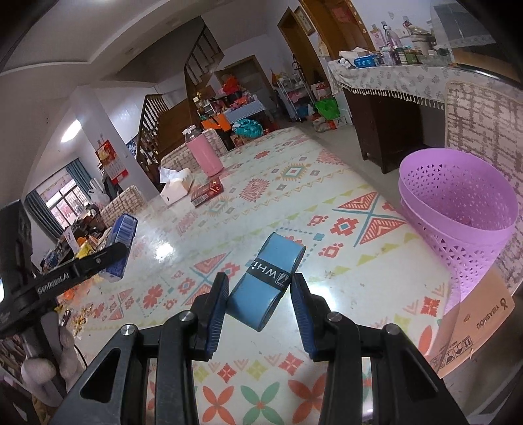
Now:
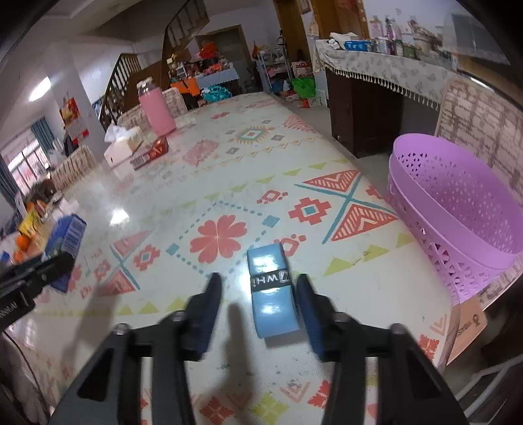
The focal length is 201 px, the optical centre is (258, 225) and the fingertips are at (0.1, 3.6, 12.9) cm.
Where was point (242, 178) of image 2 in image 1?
[293, 208]
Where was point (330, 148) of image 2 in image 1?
[355, 177]
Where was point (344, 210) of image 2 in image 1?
[367, 222]
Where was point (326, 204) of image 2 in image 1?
[355, 220]
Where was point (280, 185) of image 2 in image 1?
[322, 211]
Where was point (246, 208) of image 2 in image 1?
[300, 230]
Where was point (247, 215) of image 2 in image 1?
[302, 235]
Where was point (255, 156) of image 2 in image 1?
[300, 190]
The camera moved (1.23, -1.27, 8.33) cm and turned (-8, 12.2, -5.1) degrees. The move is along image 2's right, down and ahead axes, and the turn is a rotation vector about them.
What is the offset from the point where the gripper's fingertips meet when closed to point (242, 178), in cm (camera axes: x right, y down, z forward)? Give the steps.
Same point in image 1: (293, 208)
Lens distortion: too large to triangulate
Depth ≈ 23.2 cm
Right of the camera ≈ -1.9 cm
Down from the camera ≈ -5.6 cm
From the fingertips = (right, down, depth) − fingertips = (-1.9, -5.6, 23.2) − (0.1, 3.6, 12.9) = (-2.0, -9.2, 10.3) cm
Between the fingers? no
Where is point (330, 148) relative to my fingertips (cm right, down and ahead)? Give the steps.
Same point in image 1: (355, 177)
Lens distortion: too large to triangulate
Depth ≈ 23.6 cm
Right of the camera ≈ 9.5 cm
Down from the camera ≈ -10.1 cm
From the fingertips = (right, down, depth) − fingertips = (9.5, -10.1, 23.6) − (0.1, 3.6, 12.9) = (9.4, -13.7, 10.7) cm
Between the fingers? no
